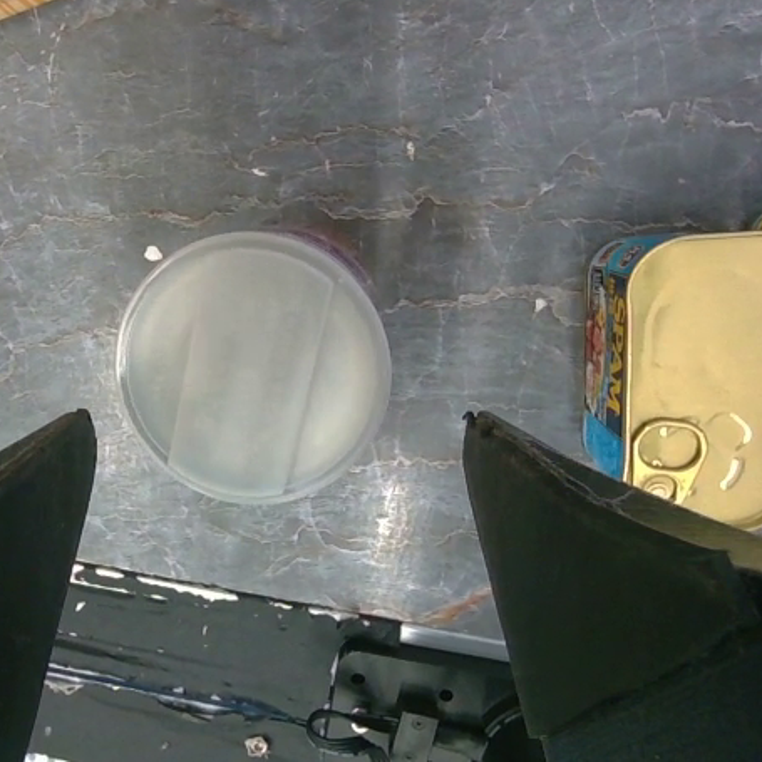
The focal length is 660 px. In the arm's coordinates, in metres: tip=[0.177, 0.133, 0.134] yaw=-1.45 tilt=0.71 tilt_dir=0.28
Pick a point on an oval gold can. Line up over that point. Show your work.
Oval gold can: at (699, 314)
Where the gripper would land: (279, 430)
Gap right in the image ≈ 0.124 m
Gap up in the image ≈ 0.021 m
Image right, in the arm's axes = (cos(yaw), sin(yaw)) = (cos(-1.45), sin(-1.45)) = (0.121, -0.993)
Image up, in the arm's axes = (-sin(yaw), cos(yaw)) = (0.993, 0.121)
Move = gap right · image right + gap up · image up = 0.124 · (0.121, -0.993) + 0.021 · (0.993, 0.121) = (0.036, -0.121) m
Goal = tip + move = (0.177, 0.133) + (0.036, -0.121) = (0.213, 0.012) m
Length of the move = √(0.036² + (-0.121)²) = 0.126 m
Lined up before moving (within 0.02 m)? 0.126 ≥ 0.02, so no
